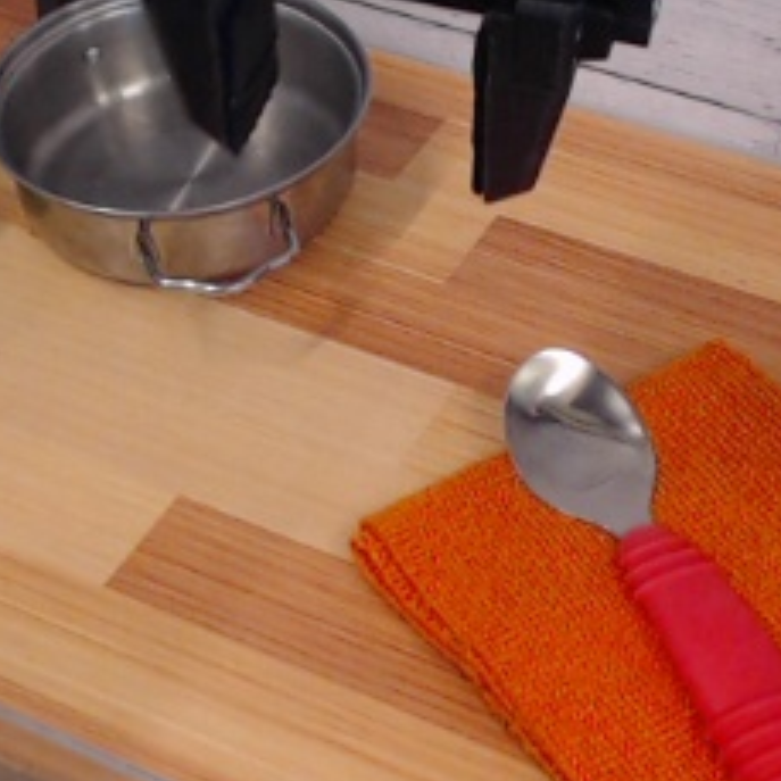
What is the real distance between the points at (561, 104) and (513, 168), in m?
0.019
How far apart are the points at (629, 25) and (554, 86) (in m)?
0.016
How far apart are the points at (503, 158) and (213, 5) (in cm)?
5.8
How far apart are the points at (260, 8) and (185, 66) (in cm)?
2.3
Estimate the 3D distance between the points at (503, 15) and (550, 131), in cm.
2.8
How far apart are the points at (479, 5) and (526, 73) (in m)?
0.015
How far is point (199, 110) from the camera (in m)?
0.382
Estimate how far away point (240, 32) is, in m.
0.376
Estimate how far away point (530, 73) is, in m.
0.353
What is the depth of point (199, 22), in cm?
36.3
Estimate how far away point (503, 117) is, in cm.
36.3
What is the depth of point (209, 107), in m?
0.380
